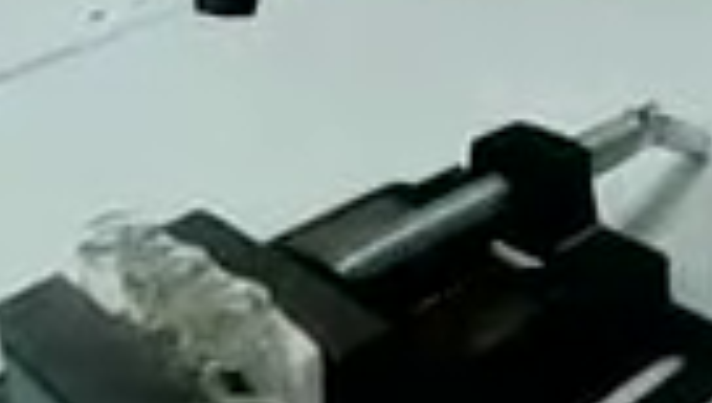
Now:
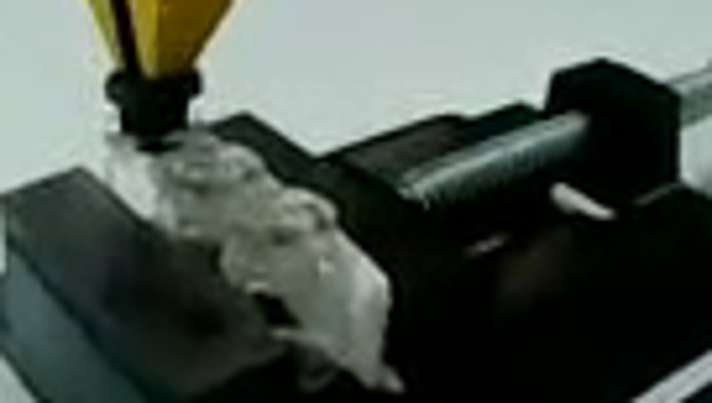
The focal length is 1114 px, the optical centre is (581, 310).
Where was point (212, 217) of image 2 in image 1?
[168, 309]
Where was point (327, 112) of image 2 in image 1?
[274, 201]
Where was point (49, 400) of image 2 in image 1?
out of view
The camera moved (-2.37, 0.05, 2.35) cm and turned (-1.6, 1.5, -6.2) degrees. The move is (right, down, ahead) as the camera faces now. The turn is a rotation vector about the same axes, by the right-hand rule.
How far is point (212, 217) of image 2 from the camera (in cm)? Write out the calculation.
Same point in image 1: (168, 309)
Lens distortion: too large to triangulate
Depth by eye ≈ 18.6 cm
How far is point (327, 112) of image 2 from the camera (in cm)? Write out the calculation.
Same point in image 1: (274, 201)
Lens distortion: too large to triangulate
Depth by eye ≈ 33.2 cm
